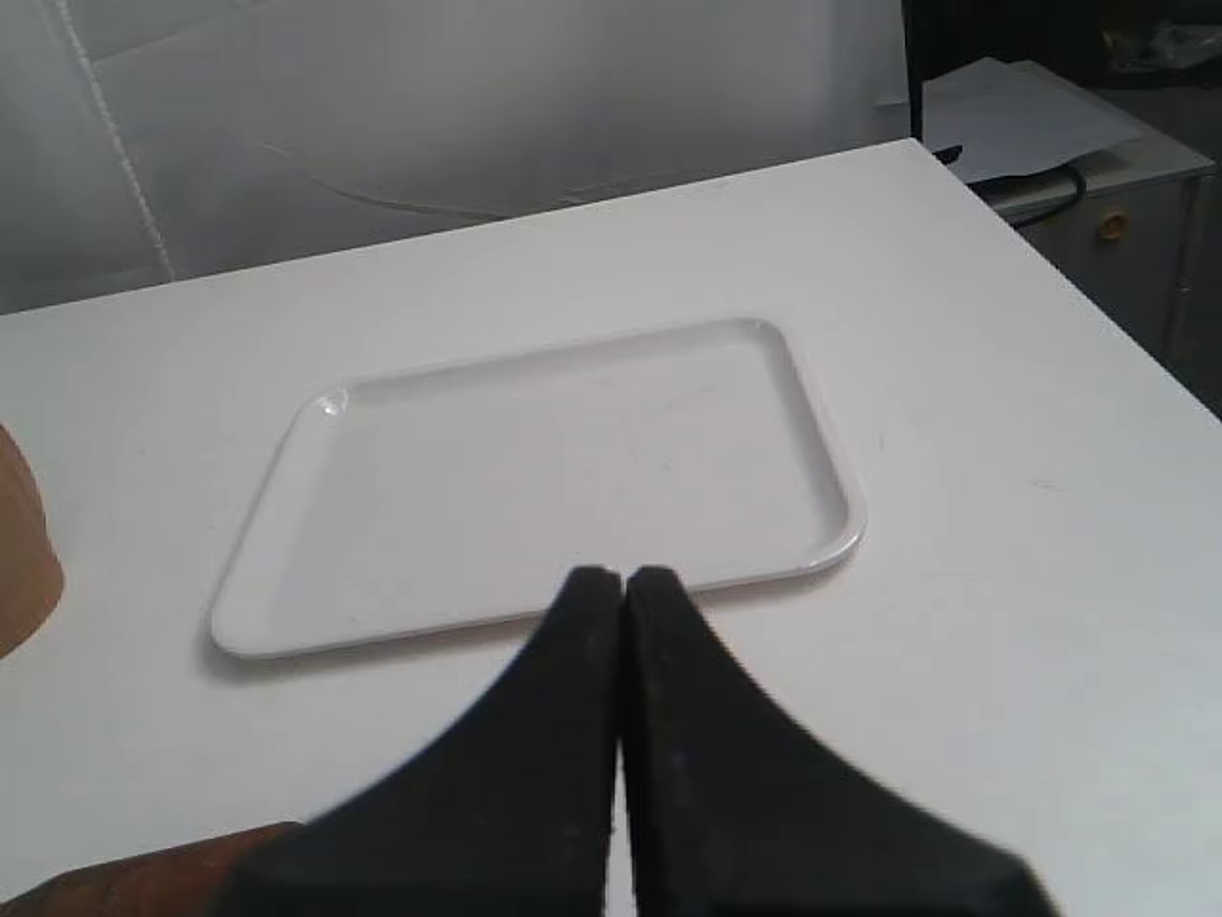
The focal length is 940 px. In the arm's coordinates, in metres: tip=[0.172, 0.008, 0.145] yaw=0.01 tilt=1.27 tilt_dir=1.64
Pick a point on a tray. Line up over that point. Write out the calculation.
Tray: pixel (556, 478)
Where the gripper would land: below the image
Offset right in the image ~ -0.056 m
Offset up in the image ~ 0.256 m
Image right, in the arm's axes = (cos(yaw), sin(yaw)) = (cos(0.01), sin(0.01)) = (1.000, 0.010)
Image up, in the arm's axes = (-sin(yaw), cos(yaw)) = (-0.010, 1.000)
Move = offset right * image right + offset up * image up = -0.056 * (1.000, 0.010) + 0.256 * (-0.010, 1.000) = (-0.059, 0.255) m
New position = tip + move = (0.172, 0.008) + (-0.059, 0.255) = (0.113, 0.263) m
Length of the move = sqrt((-0.059)**2 + 0.255**2) = 0.262 m
Lined up to begin with (within 0.02 m)? 0.262 >= 0.02, so no
